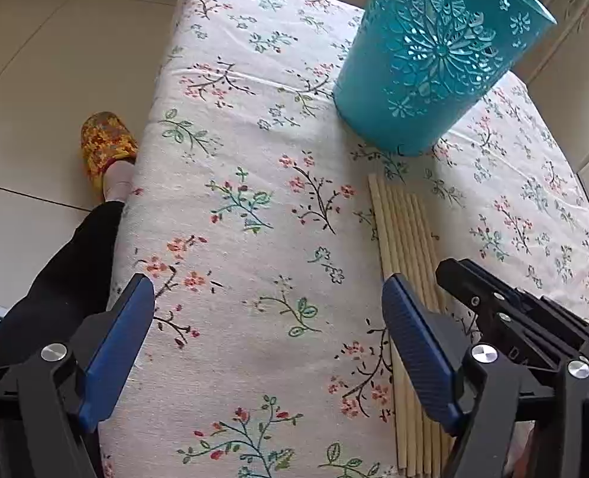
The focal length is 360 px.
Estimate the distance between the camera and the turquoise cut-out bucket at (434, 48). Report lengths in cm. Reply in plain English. It's 18.9 centimetres away.
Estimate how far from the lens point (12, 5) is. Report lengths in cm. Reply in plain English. 73.5 centimetres.
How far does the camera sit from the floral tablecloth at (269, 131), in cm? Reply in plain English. Depth: 24.2 centimetres.
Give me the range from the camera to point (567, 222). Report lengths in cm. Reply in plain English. Around 33.4 centimetres.
